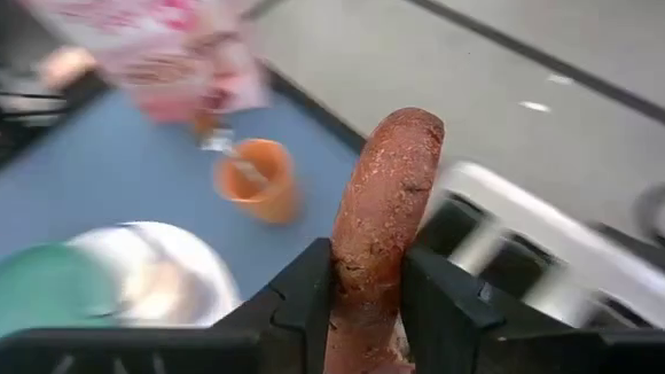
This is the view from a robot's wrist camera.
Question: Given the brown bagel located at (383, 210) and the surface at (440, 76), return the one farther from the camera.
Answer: the surface at (440, 76)

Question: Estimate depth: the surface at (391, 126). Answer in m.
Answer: about 0.116 meters

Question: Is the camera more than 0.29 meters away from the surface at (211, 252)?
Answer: yes

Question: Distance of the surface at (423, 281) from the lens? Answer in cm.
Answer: about 8.0 centimeters

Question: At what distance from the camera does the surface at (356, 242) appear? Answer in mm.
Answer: about 99 millimeters

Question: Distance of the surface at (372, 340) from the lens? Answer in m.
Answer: about 0.106 meters

